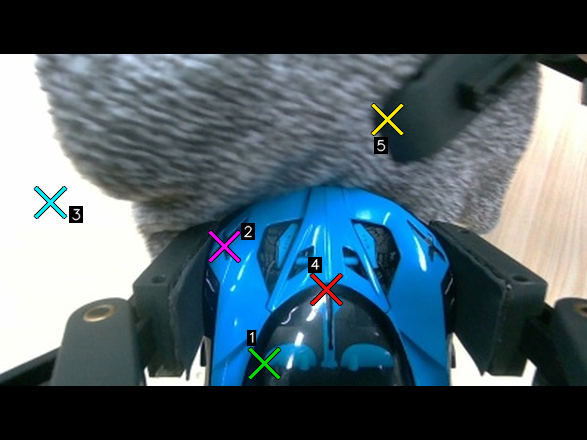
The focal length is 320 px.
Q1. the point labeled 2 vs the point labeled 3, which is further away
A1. The point labeled 3.

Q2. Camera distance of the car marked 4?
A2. 71 millimeters.

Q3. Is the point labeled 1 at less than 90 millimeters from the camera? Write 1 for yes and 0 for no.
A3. 1

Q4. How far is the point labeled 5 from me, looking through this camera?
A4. 73 millimeters.

